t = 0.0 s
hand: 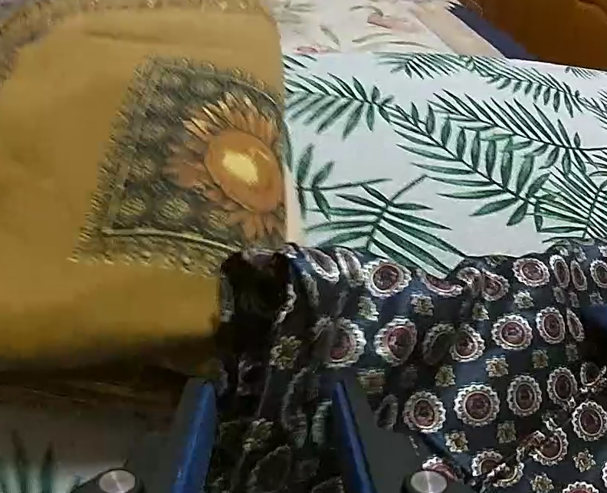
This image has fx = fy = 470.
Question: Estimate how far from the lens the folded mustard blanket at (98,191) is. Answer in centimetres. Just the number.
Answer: 13.7

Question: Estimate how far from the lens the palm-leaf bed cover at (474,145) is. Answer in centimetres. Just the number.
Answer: 27.3

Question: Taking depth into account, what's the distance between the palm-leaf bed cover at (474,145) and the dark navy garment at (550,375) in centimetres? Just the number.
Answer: 16.4

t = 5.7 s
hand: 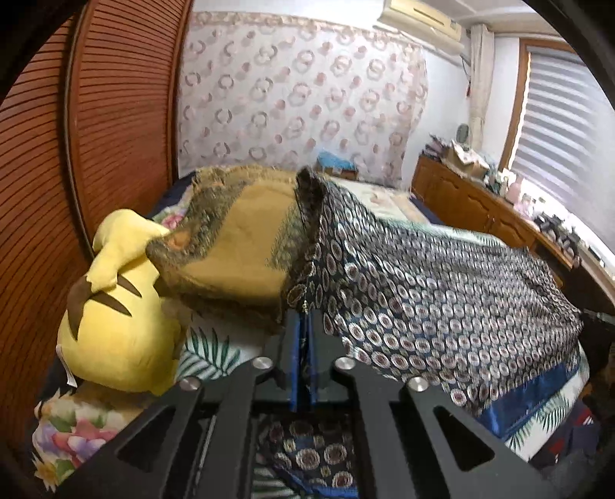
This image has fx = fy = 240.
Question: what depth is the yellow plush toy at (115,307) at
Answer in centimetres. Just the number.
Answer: 27.3

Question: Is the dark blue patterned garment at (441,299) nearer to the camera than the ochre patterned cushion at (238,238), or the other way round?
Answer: ochre patterned cushion

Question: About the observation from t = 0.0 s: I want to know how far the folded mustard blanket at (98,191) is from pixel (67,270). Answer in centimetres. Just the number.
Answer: 2.9

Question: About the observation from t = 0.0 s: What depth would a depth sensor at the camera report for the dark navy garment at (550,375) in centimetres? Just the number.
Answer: 15.1

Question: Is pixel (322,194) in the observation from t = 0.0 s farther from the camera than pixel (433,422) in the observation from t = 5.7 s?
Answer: yes

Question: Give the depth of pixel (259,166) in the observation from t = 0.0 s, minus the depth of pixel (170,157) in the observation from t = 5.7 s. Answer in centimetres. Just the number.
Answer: -85.2

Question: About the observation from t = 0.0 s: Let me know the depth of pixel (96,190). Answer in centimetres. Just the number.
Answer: 13.7

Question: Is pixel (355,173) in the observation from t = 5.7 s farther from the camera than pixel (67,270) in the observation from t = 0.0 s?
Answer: yes

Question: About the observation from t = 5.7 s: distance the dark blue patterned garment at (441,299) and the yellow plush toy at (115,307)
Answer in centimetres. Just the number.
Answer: 46.6

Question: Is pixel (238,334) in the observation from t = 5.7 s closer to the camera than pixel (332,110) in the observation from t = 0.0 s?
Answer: yes

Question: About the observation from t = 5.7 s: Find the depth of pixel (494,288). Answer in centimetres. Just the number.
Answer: 29.1

